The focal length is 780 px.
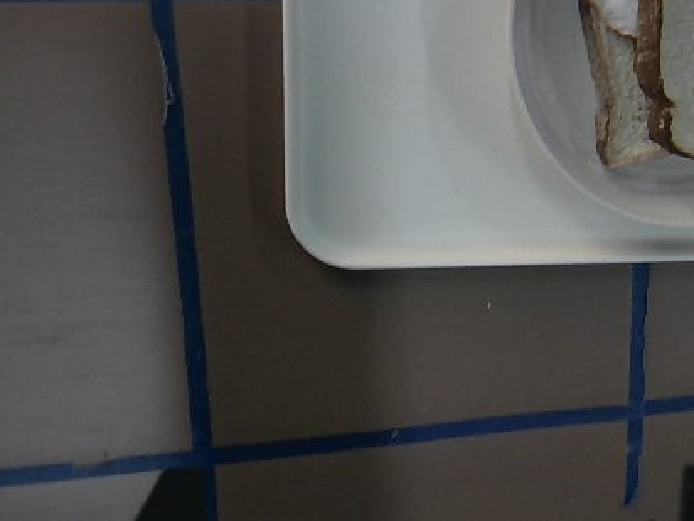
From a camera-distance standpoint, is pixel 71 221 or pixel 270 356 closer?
pixel 71 221

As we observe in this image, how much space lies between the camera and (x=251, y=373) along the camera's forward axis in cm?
44.1

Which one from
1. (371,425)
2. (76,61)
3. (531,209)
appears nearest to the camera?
(76,61)

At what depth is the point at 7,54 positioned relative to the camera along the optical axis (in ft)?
1.25

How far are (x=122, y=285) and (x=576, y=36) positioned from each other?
276mm

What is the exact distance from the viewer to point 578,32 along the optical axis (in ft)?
1.31

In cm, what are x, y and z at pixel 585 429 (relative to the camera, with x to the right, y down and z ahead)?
(14.2, 10.0, 46.8)

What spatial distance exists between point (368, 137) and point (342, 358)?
12.6 centimetres

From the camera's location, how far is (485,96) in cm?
40.9

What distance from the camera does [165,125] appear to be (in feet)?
1.31

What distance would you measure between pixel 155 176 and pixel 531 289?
0.22 m

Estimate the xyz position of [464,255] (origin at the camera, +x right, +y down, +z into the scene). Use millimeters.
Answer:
(63, -3, 421)

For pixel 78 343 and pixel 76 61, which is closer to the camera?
pixel 76 61

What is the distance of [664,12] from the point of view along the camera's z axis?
35.4cm

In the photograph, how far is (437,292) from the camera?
43.9 centimetres

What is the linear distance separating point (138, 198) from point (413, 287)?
15.6 centimetres

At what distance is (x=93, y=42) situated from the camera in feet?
1.26

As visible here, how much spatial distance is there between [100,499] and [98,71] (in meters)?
0.24

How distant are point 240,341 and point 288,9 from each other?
18.0 cm

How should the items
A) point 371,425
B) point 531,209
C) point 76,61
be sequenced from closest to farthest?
point 76,61 < point 531,209 < point 371,425

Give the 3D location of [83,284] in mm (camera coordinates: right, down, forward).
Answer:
(-139, 12, 419)

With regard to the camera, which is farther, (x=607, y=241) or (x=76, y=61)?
(x=607, y=241)

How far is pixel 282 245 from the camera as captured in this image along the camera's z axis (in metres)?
0.42
